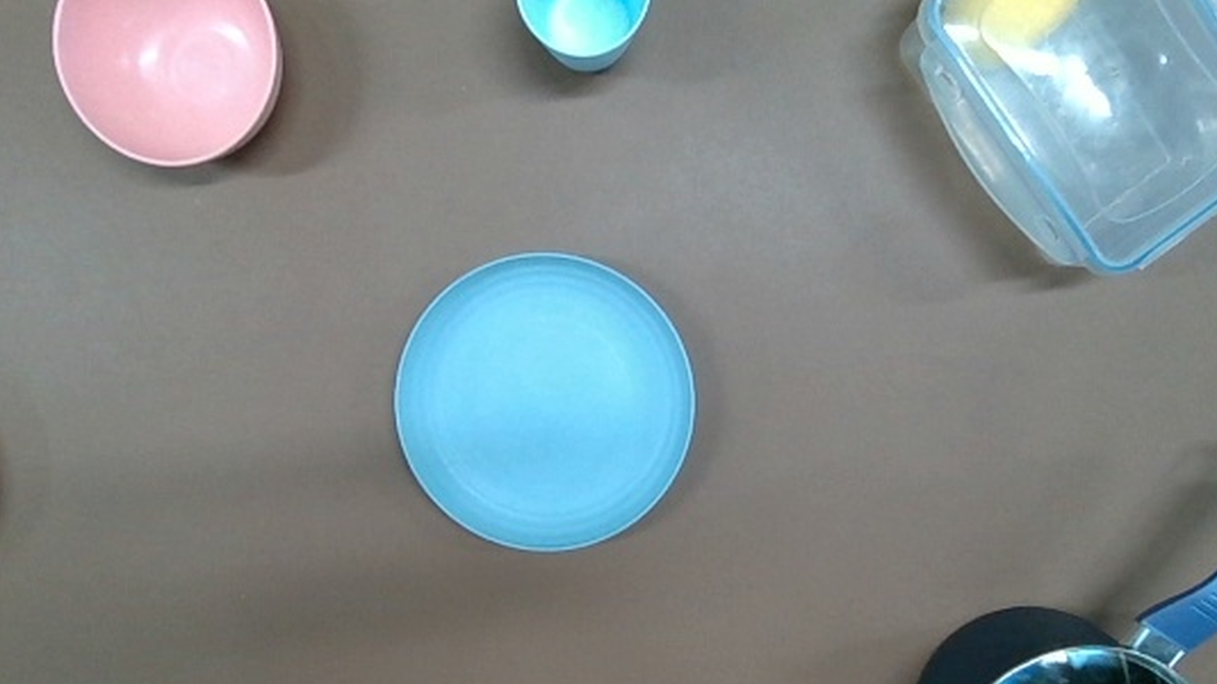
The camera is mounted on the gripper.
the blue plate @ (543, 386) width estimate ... 7.9 in
